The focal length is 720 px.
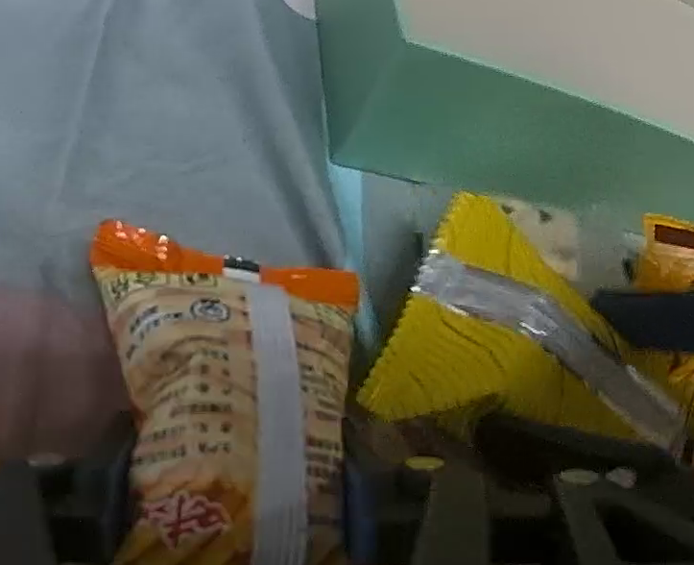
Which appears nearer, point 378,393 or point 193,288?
point 193,288

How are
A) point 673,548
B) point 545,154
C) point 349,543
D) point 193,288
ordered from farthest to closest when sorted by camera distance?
point 545,154 → point 193,288 → point 349,543 → point 673,548

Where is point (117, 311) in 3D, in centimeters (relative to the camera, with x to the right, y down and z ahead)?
(-4.7, 0.6, 14.3)

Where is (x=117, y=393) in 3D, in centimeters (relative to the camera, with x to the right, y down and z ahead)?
(-5.5, 2.7, 16.5)

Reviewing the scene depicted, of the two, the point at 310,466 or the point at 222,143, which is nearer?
the point at 310,466

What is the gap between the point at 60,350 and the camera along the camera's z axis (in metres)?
0.164

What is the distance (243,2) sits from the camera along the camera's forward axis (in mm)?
244

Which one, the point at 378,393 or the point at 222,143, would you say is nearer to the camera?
the point at 378,393

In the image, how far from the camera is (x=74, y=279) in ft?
0.575

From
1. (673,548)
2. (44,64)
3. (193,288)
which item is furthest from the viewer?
(44,64)

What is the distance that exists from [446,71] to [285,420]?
0.119 metres

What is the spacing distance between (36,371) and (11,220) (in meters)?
0.045

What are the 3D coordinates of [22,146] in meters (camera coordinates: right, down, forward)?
(-0.093, -0.040, 0.189)

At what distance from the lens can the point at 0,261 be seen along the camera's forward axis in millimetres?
169

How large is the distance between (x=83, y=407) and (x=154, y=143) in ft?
0.282

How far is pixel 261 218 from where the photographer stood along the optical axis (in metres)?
0.207

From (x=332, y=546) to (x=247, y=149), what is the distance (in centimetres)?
13.6

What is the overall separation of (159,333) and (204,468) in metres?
0.032

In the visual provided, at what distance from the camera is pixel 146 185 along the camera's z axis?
19.8 cm

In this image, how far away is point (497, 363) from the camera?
0.176 meters

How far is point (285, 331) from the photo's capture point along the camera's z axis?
138 millimetres

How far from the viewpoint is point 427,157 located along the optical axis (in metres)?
0.230

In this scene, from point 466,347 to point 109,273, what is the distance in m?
0.088
